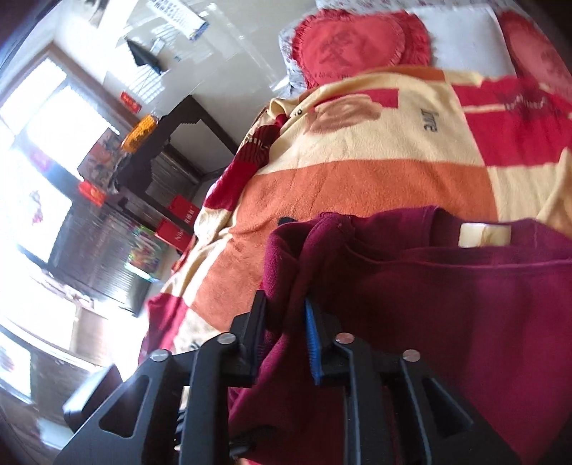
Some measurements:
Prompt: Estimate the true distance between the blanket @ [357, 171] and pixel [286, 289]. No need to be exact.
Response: Approx. 16cm

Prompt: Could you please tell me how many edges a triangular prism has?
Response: Nine edges

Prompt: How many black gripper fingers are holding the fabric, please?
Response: There are two black gripper fingers holding the fabric.

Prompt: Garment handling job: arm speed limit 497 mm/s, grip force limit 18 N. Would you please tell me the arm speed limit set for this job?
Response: 497 mm/s

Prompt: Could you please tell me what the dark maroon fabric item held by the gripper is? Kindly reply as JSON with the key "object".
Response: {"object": "garment"}

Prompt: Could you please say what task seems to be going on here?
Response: Handling or folding a garment

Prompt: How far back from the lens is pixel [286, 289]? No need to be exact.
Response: Approx. 12cm

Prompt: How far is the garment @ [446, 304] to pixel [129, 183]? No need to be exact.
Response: Approx. 144cm

